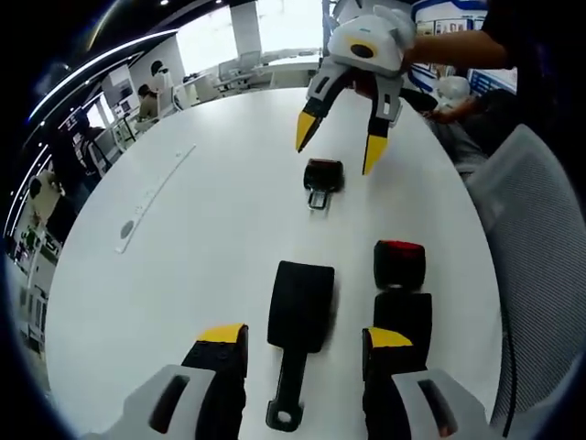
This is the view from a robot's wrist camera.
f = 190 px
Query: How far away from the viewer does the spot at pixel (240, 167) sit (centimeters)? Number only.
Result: 29.2
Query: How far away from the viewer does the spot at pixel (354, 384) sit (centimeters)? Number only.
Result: 12.7
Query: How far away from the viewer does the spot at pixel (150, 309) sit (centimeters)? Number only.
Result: 17.1
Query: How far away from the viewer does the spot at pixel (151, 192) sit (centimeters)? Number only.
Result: 29.2
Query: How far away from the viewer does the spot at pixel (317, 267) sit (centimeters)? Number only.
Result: 16.0
